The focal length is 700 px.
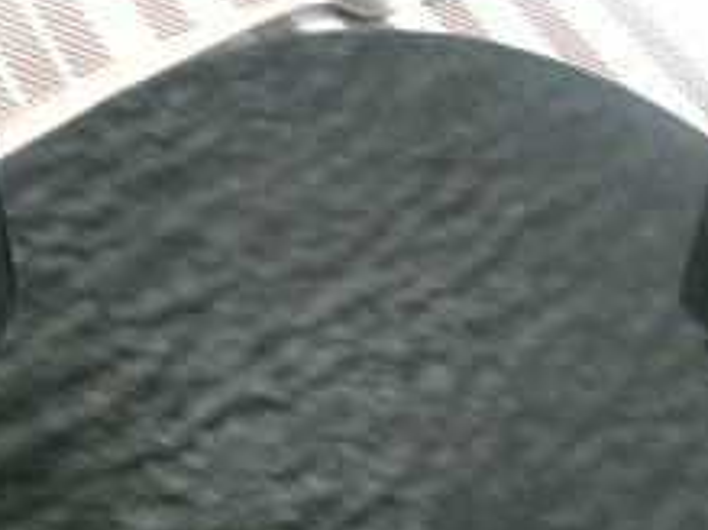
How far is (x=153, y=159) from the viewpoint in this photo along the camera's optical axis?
13.5 cm

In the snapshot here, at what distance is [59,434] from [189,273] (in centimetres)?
3.7

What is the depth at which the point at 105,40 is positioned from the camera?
16.4 cm

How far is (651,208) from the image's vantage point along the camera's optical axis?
0.158 metres

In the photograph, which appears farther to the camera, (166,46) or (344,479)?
(166,46)

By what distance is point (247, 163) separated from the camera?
0.461 feet

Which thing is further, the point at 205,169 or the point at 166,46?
the point at 166,46

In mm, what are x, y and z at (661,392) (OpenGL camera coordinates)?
(62, -26, -148)

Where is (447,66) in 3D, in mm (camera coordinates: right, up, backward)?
(20, 43, -152)

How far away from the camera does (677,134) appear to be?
0.523ft

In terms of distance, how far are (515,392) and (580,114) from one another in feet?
0.207

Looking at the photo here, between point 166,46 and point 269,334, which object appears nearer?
point 269,334

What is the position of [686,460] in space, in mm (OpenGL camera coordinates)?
(65, -38, -143)

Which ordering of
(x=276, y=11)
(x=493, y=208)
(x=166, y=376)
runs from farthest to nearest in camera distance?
(x=276, y=11) > (x=493, y=208) > (x=166, y=376)

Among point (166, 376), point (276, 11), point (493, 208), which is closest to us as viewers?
point (166, 376)

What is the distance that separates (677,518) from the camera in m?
0.140

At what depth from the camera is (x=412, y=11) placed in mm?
182

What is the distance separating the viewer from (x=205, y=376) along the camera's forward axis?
13.3cm

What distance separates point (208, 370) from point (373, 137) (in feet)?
0.193

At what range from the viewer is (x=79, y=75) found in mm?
159

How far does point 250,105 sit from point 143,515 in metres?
0.081

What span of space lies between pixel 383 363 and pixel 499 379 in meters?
0.024

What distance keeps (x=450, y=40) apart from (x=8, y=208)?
97 millimetres
